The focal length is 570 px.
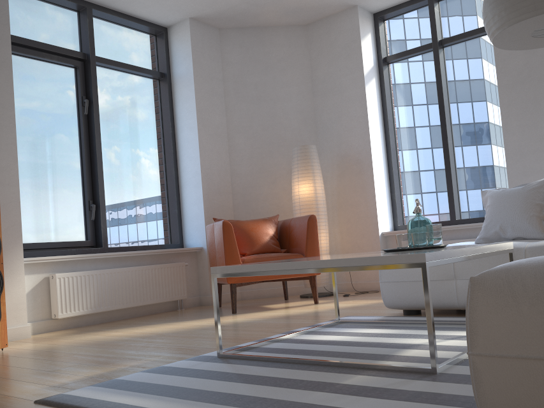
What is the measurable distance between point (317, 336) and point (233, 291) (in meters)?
1.77

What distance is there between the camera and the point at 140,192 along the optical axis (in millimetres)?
5758

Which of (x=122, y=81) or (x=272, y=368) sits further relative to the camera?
(x=122, y=81)

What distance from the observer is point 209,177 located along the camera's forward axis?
590cm

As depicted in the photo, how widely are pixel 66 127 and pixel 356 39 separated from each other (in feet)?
10.1

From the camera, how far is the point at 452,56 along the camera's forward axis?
5864 mm

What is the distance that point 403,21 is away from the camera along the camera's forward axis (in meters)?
6.20

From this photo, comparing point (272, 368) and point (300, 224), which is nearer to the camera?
point (272, 368)

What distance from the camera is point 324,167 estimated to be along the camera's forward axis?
625 centimetres

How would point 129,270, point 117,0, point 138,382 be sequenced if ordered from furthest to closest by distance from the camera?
point 117,0
point 129,270
point 138,382

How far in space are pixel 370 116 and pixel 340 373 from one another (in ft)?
13.7

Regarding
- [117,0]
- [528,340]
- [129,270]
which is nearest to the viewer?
[528,340]

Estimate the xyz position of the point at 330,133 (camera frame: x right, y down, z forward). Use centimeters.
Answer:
(63, -77, 621)

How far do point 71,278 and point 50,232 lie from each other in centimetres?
60

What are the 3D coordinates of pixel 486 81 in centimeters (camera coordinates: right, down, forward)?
(211, -120, 565)

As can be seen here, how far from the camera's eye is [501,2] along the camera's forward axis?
2.73 m

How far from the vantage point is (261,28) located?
20.9 feet

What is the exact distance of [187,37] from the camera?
19.5 ft

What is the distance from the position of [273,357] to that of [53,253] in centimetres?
298

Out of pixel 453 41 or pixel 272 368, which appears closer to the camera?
pixel 272 368

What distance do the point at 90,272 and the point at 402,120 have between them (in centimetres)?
360

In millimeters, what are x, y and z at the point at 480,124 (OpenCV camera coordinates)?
(2065, -785, 5675)

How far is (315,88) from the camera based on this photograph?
634 centimetres
